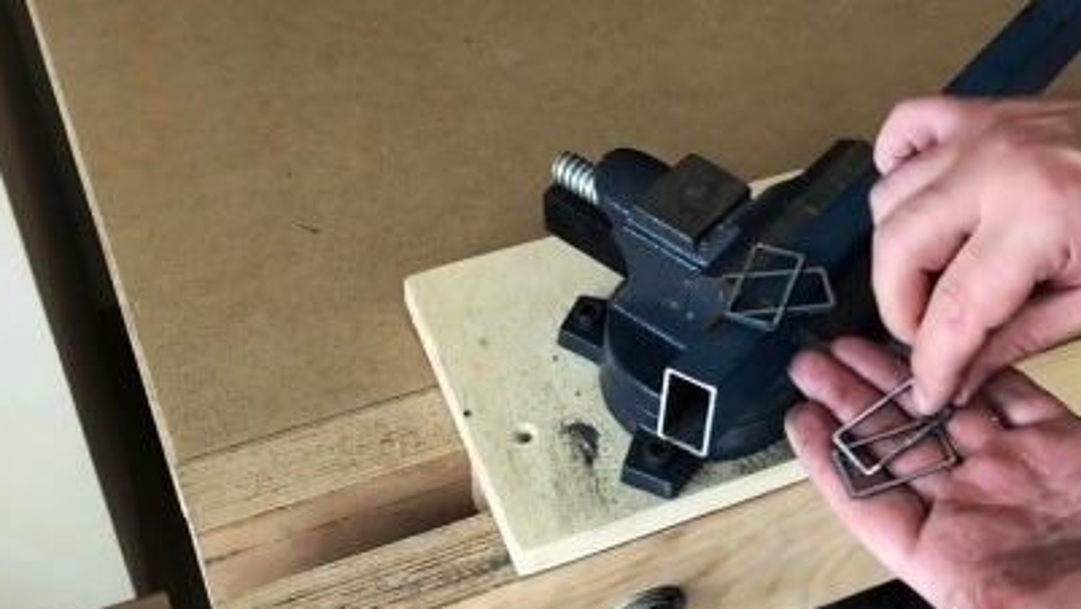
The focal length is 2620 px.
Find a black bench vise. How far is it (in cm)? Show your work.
Pixel: (710, 295)
Edges: (624, 481), (842, 141)
Size in pixels = √((842 - 624)² + (481 - 141)²) = 404 px
Physical size ≈ 16.4 cm
Distance = focal length × physical size / size in pixels = 2620 × 16.4 / 404 = 106.4 cm
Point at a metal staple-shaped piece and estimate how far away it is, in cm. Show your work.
Pixel: (904, 445)
Edges: (834, 467), (944, 429)
Size in pixels = √((944 - 834)² + (467 - 429)²) = 116 px
Physical size ≈ 4.8 cm
Distance = focal length × physical size / size in pixels = 2620 × 4.8 / 116 = 108.4 cm
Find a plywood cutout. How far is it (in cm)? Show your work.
Pixel: (551, 410)
Edges: (438, 268), (648, 532)
Size in pixels = √((648 - 438)² + (532 - 268)²) = 337 px
Physical size ≈ 14.0 cm
Distance = focal length × physical size / size in pixels = 2620 × 14.0 / 337 = 108.8 cm
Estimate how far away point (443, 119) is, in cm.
121.8
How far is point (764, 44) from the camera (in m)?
1.288
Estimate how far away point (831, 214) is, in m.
1.086
